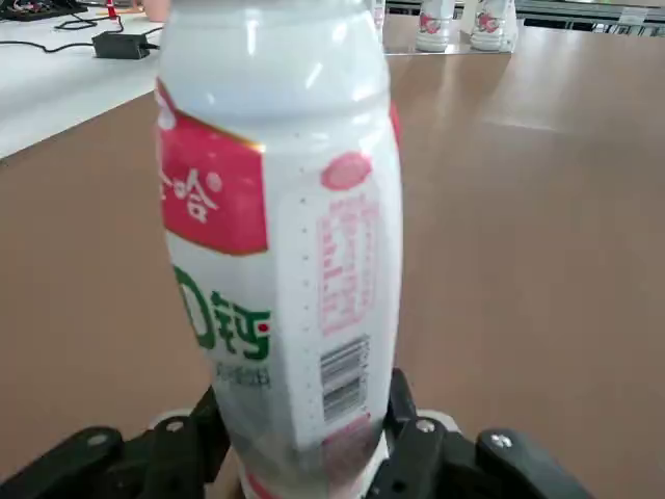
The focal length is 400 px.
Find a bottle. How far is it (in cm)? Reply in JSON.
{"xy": [277, 148], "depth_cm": 6.5}
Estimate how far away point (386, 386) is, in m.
0.112
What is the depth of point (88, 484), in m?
0.095
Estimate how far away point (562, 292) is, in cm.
26.8
